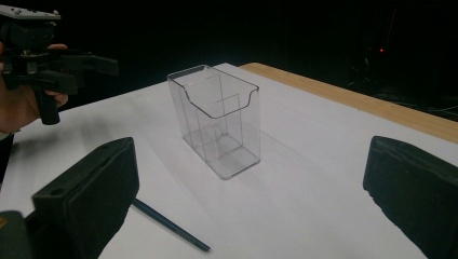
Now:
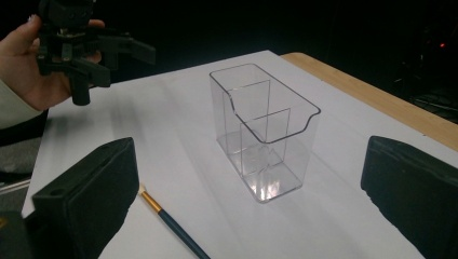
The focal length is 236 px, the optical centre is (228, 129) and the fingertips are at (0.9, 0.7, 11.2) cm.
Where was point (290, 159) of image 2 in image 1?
[248, 142]
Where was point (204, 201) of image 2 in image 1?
[174, 187]
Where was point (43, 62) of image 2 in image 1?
[9, 76]
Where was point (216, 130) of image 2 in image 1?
[181, 130]
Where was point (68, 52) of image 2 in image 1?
[33, 67]
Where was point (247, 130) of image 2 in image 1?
[202, 112]
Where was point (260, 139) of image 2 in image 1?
[212, 116]
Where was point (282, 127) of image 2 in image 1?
[231, 108]
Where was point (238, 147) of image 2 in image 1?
[200, 139]
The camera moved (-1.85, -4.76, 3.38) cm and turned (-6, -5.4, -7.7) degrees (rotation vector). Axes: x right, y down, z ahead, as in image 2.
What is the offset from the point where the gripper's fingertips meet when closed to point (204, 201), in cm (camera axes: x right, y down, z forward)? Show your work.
Same point in image 1: (174, 187)
Lens distortion: small
With the camera's turn undone = (174, 187) rotated by (6, 5.4, 7.7) degrees = (192, 155)
Parallax in y = 155 - 201 = -46 px
Pixels from centre = 155 - 129 = 26 px
Depth = (focal length * move down - pixels from centre * move ahead) / parallax = (236 * (-4.76) - 26 * 3.38) / (-46) = (-1123.36 - 87.88) / (-46) = -1211.24 / (-46) = 26.3 cm
Right of the camera = (x - centre x) * depth / focal length = (204 - 228) * 26.3 / 236 = -2.7 cm
Down from the camera = (y - centre y) * depth / focal length = (201 - 129) * 26.3 / 236 = 8.0 cm
From the fingertips = (right, down, depth) - fingertips = (-2.7, 8.0, 26.3) - (0.9, 0.7, 11.2) = (-3.6, 7.3, 15.1) cm
Between the fingers? no
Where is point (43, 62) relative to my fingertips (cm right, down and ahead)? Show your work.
Same point in image 1: (9, 76)
Lens distortion: small
With the camera's turn undone = (9, 76) rotated by (6, 5.4, 7.7) degrees = (51, 28)
Parallax in y = 28 - 62 = -34 px
Pixels from centre = 28 - 129 = -101 px
Depth = (focal length * move down - pixels from centre * move ahead) / parallax = (236 * (-4.76) - (-101) * 3.38) / (-34) = (-1123.36 - (-341.38)) / (-34) = -781.98 / (-34) = 23.0 cm
Right of the camera ≈ -18.3 cm
Down from the camera ≈ -6.6 cm
From the fingertips = (right, down, depth) - fingertips = (-18.3, -6.6, 23.0) - (0.9, 0.7, 11.2) = (-19.2, -7.3, 11.8) cm
Between the fingers? no
